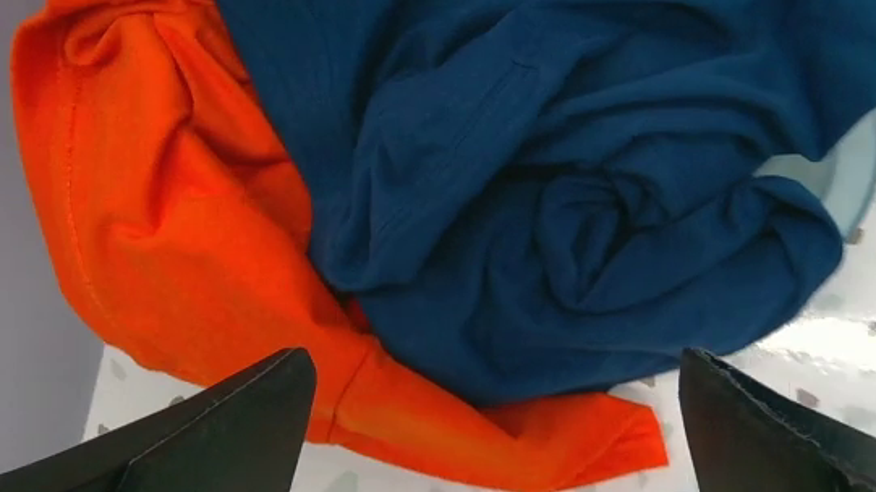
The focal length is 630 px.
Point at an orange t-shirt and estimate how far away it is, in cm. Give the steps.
Location: (170, 195)
Opposite edges: (37, 16), (482, 487)
Span in pixels = √((482 - 37)² + (487 - 16)²) = 648 px
Actual span ≈ 26.9 cm
Depth = focal length × actual span / span in pixels = 630 × 26.9 / 648 = 26.2 cm
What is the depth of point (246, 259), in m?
0.24
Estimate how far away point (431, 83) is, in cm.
21.9
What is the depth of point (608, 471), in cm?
31.0
